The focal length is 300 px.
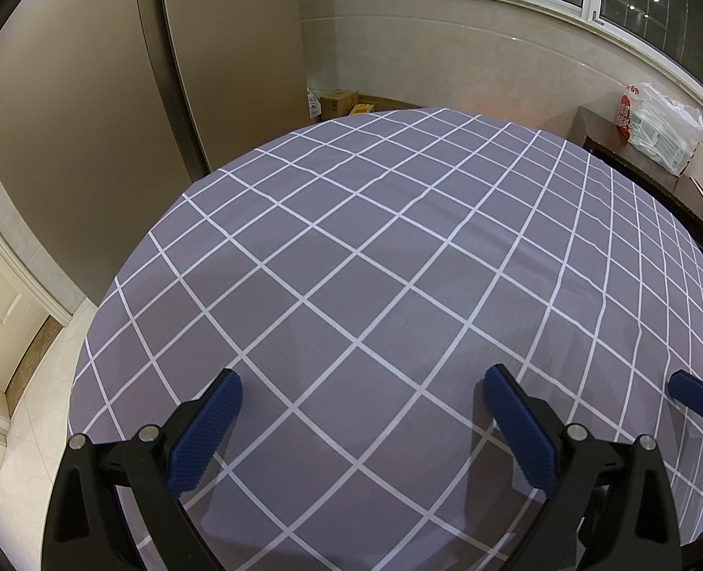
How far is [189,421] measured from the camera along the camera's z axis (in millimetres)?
72

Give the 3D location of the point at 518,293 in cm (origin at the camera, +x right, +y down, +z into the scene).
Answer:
(8.5, 0.4, 13.3)

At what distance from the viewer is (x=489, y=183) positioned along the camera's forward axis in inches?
7.44

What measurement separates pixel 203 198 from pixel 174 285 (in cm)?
7.8

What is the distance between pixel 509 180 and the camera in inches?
7.56

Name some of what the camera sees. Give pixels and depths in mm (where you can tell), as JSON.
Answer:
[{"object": "round table", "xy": [407, 264], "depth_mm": 146}, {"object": "dark wooden sideboard", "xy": [647, 173]}]

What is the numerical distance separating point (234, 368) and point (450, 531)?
4.30 inches

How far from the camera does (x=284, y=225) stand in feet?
0.544

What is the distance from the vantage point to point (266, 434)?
3.94 inches

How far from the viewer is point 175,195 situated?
63.4 centimetres

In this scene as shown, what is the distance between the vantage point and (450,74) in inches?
33.41

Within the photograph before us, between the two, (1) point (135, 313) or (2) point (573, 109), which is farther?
(2) point (573, 109)

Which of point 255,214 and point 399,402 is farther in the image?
point 255,214

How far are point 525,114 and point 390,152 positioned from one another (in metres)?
0.968

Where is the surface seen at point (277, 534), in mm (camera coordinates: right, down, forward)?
(-28, 90, 76)

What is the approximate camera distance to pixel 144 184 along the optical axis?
541mm

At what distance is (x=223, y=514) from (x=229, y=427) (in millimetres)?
37

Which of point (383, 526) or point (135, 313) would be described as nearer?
point (383, 526)
